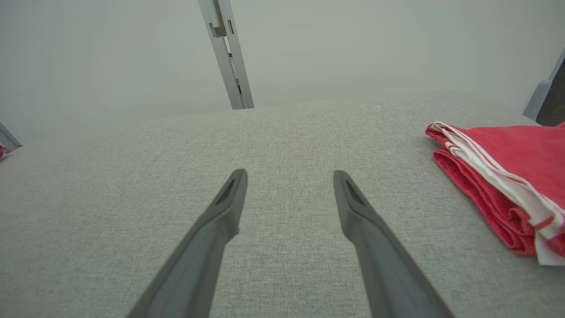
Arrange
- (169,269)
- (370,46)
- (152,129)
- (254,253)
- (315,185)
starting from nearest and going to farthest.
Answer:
(169,269), (254,253), (315,185), (152,129), (370,46)

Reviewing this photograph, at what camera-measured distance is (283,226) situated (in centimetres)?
19.2

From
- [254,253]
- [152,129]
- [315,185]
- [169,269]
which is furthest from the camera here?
[152,129]

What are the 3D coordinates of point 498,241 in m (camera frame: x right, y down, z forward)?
(0.164, 0.064, 0.157)

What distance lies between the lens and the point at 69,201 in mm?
262

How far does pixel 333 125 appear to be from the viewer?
0.313 m

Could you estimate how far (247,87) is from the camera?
2.287ft

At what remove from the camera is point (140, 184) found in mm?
265

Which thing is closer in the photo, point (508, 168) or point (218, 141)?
point (508, 168)

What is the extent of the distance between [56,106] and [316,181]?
3.319ft

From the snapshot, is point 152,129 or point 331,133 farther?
point 152,129

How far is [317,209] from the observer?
201 mm

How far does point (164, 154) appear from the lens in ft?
1.016

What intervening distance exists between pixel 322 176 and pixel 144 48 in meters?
0.693

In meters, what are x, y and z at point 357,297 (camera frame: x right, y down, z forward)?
(0.051, 0.095, 0.145)

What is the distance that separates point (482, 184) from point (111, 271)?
1.078 feet

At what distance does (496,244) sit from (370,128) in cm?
17.9

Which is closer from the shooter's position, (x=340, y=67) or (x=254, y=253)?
(x=254, y=253)

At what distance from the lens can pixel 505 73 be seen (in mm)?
630

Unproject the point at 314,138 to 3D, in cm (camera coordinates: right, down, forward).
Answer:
(4.4, -2.5, 29.1)

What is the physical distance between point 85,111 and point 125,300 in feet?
2.872

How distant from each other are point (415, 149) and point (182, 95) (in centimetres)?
70.0

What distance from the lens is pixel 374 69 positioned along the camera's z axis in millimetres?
642
